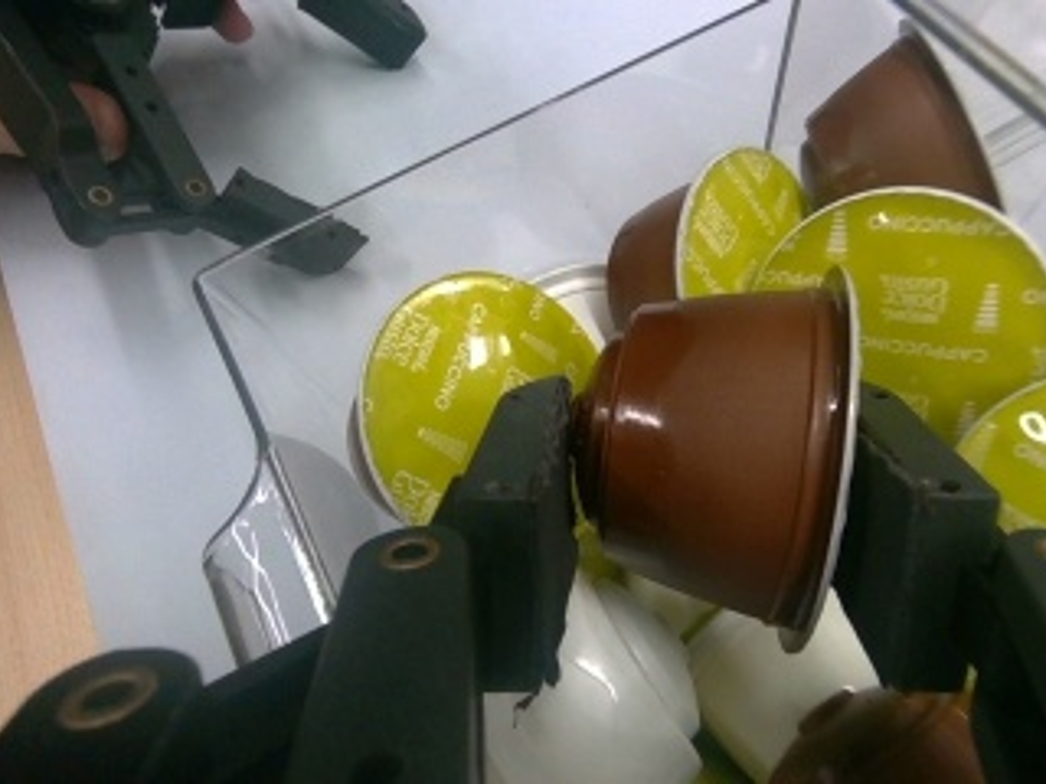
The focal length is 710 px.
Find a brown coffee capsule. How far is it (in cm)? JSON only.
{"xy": [894, 138], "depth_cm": 14.1}
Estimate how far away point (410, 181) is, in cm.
24.9
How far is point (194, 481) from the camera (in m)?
0.202
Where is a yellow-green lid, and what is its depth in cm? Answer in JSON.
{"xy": [478, 334], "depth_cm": 12.4}
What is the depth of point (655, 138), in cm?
25.4
